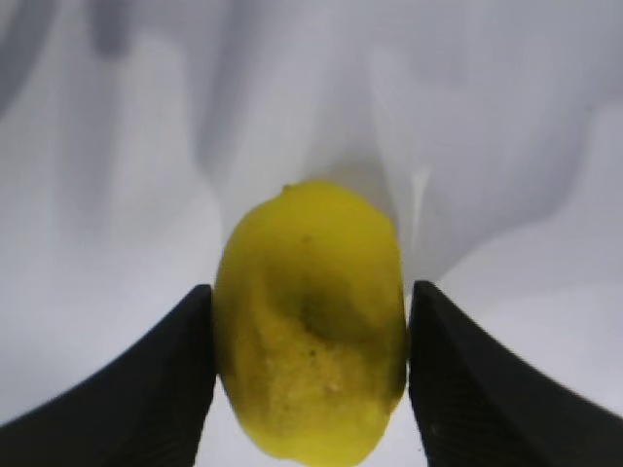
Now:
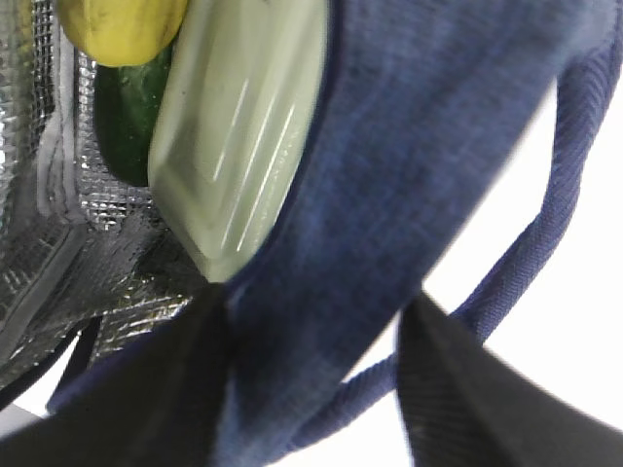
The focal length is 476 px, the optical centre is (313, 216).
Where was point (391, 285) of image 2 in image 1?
moved
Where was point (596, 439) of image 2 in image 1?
on the gripper
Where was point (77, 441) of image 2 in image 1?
on the gripper
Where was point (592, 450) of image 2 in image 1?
on the gripper
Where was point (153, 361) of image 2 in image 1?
on the gripper
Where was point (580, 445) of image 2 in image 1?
on the gripper
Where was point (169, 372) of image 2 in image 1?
on the gripper
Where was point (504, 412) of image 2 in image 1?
on the gripper
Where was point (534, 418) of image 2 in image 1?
on the gripper
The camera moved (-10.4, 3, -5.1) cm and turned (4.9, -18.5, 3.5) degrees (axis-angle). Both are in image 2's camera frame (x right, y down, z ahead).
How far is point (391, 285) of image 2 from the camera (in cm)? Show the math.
In image 1: it moved, so can't triangulate
Depth by eye ~ 11.1 cm
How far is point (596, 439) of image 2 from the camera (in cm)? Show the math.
In image 1: it moves with the camera, so can't triangulate
Depth by eye ~ 6.0 cm
